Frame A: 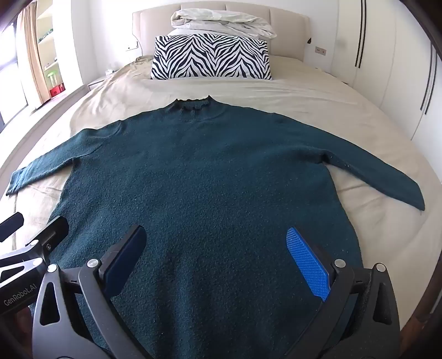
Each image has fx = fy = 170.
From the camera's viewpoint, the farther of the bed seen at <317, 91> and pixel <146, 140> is the bed seen at <317, 91>.
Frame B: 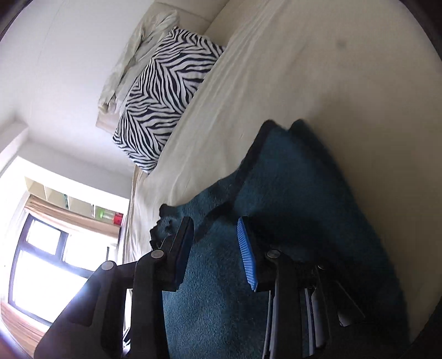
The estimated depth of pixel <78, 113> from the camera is 1.39 m.
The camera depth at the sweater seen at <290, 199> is 0.10 m.
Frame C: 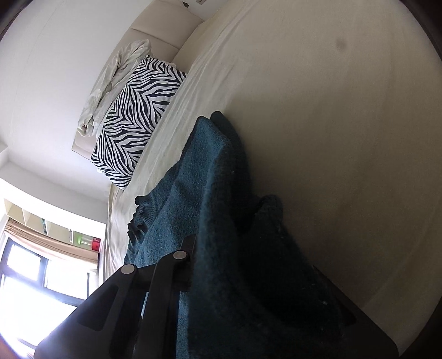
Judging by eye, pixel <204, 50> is 0.44 m from the camera.
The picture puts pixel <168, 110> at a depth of 0.49 m.
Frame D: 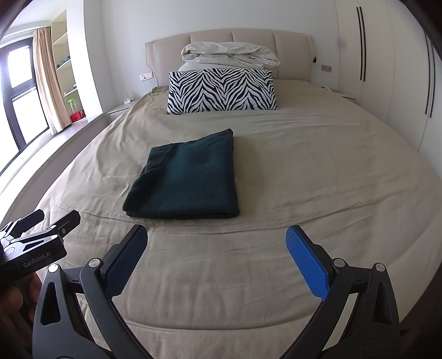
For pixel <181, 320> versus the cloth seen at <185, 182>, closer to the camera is pixel <181, 320>.
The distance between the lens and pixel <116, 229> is 0.31 m.
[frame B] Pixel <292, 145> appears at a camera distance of 0.11 m.
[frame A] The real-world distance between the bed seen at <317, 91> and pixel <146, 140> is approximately 0.71 m.
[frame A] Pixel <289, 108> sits 0.44 m from the camera.
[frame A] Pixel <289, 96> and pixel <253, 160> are 0.39 m apart.
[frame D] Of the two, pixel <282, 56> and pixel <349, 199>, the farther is pixel <282, 56>.
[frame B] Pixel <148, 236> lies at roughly 0.40 m from the camera.
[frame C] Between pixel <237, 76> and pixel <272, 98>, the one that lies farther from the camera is pixel <237, 76>.
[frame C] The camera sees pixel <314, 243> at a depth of 0.08 m.
